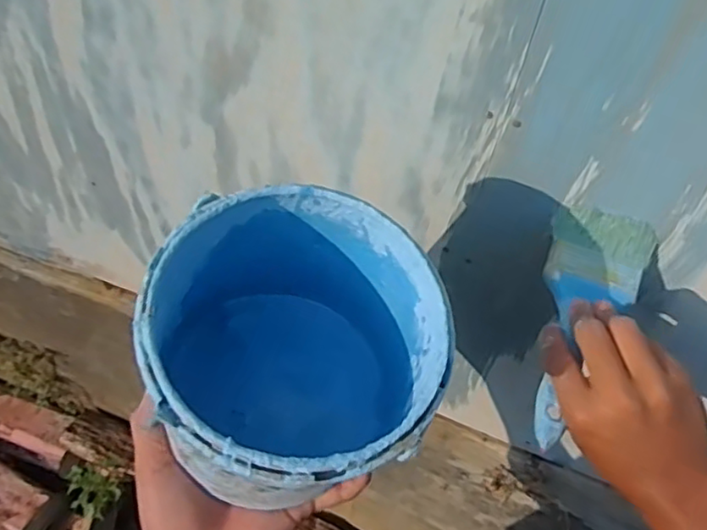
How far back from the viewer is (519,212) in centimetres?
52.9

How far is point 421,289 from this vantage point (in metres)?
0.355

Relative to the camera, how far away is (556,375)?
0.421m

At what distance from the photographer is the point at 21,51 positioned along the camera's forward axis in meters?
0.623

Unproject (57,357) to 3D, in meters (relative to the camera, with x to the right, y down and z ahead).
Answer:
(-0.597, 0.188, 1.299)

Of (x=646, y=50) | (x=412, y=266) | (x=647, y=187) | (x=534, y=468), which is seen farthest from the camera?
(x=534, y=468)

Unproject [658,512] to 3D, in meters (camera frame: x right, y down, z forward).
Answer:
(0.193, 0.157, 0.401)

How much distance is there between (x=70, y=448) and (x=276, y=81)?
1100mm

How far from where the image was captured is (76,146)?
70.5 centimetres

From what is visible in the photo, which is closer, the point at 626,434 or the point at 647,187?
the point at 626,434

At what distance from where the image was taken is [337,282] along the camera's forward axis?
1.500ft

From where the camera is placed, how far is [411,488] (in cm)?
104.7

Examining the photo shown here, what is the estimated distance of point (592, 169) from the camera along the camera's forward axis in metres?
0.468

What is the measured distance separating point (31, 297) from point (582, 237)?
2.849ft

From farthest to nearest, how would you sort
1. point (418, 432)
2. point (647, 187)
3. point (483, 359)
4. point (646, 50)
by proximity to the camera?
point (483, 359), point (647, 187), point (646, 50), point (418, 432)

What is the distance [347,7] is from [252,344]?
0.804 ft

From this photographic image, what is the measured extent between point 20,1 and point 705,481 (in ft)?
2.156

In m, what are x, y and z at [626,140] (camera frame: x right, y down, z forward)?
(0.190, -0.086, 0.441)

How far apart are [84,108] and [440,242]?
1.253 feet

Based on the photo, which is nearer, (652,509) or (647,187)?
(652,509)

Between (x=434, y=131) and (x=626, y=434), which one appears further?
(x=434, y=131)

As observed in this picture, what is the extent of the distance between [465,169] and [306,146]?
0.144 m

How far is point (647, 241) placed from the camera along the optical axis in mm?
484
